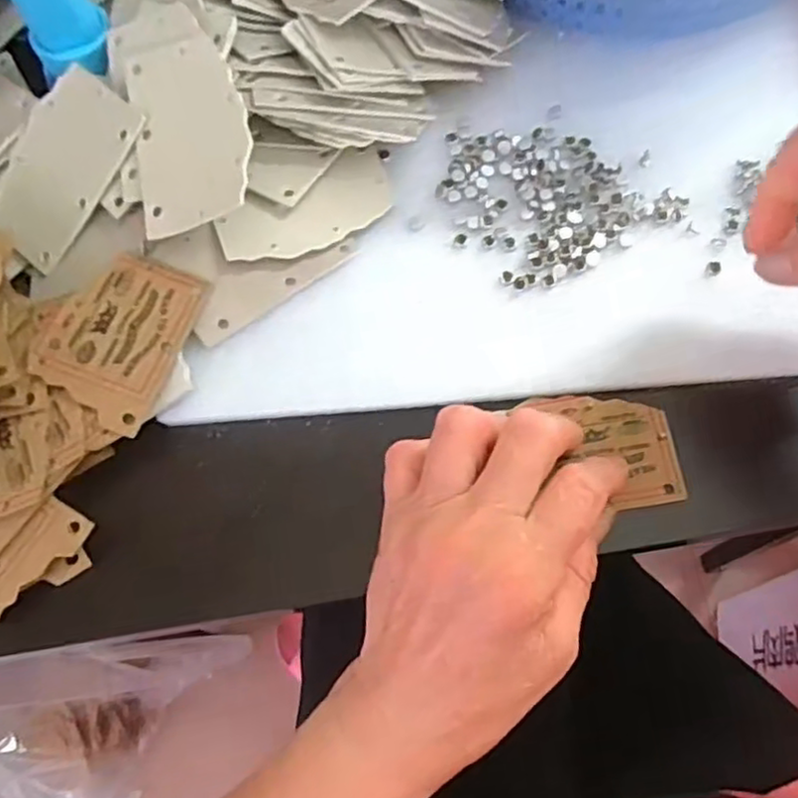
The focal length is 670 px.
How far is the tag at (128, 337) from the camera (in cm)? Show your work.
Endpoints: (185, 273), (112, 438)
Physical span ≈ 7.9 cm
Span in pixels = √((185 − 112)² + (438 − 273)²) = 180 px
Distance = focal length × physical span ÷ span in pixels = 670 × 7.9 ÷ 180 = 29.4 cm
